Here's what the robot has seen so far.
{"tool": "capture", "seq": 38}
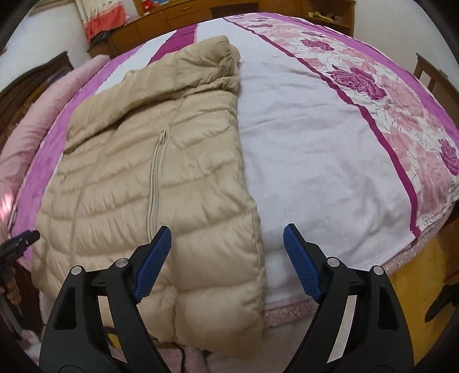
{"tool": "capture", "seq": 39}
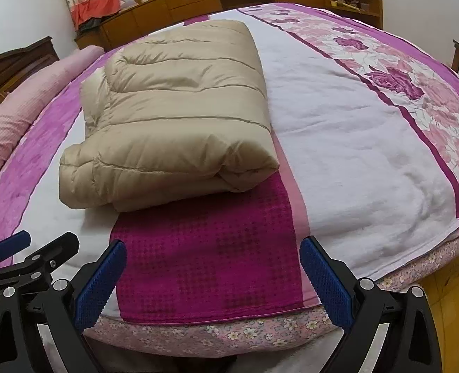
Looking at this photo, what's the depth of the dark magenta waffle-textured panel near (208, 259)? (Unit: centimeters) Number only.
18.4

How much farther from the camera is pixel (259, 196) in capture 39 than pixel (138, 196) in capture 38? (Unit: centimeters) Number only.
4.0

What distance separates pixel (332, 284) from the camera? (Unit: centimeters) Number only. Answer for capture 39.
7.5

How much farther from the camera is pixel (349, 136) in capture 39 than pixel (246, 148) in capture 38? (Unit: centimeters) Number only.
3.3

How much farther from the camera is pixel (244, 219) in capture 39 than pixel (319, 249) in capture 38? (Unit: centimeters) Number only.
10.0

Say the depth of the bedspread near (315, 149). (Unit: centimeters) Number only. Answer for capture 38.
16.8

